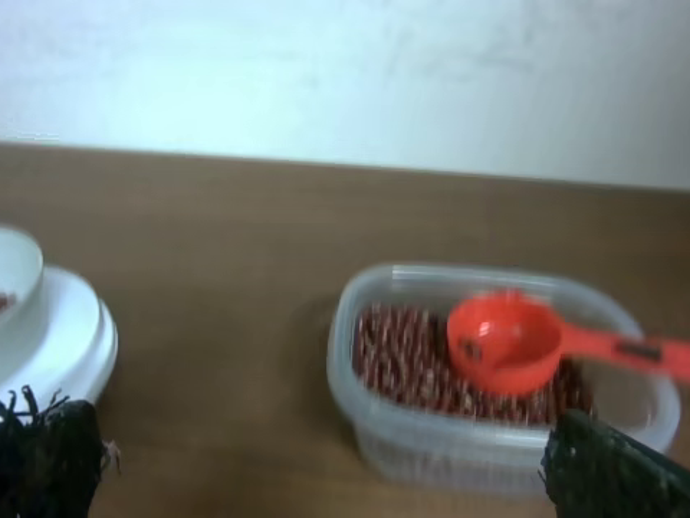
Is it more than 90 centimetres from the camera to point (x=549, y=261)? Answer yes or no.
no
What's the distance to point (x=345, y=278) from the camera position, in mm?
approximately 391 millimetres
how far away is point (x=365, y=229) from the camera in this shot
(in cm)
approximately 45.9 centimetres
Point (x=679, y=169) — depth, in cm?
approximately 56.3 centimetres
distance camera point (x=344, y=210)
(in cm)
approximately 48.7 centimetres
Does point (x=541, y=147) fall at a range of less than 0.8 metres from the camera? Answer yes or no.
yes
